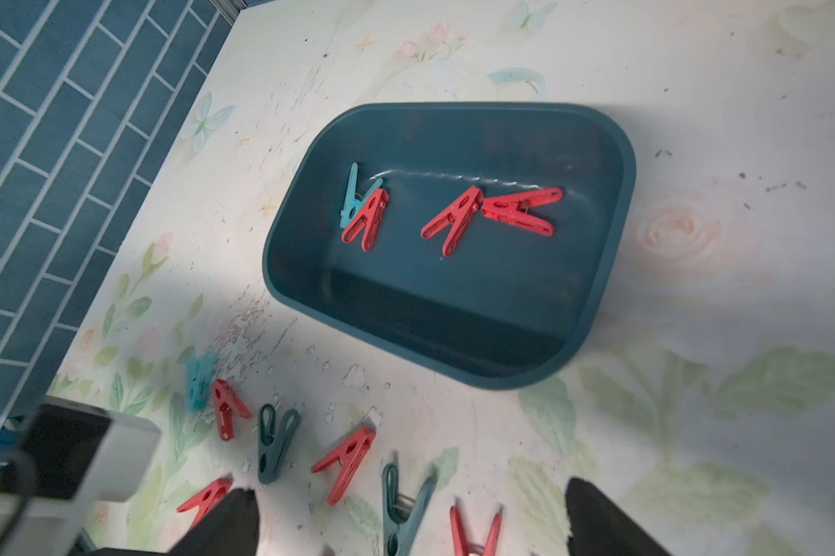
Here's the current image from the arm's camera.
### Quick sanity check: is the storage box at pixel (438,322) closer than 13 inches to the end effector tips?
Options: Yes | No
Yes

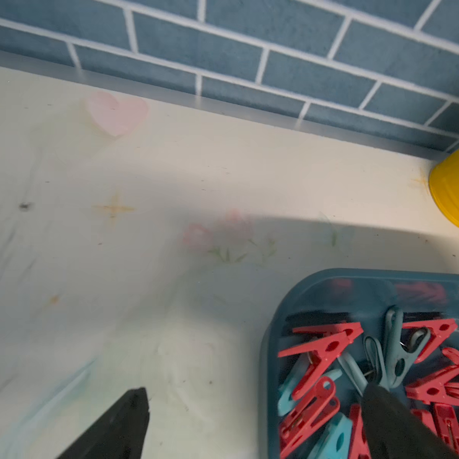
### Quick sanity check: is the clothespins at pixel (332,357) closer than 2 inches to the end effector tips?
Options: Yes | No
No

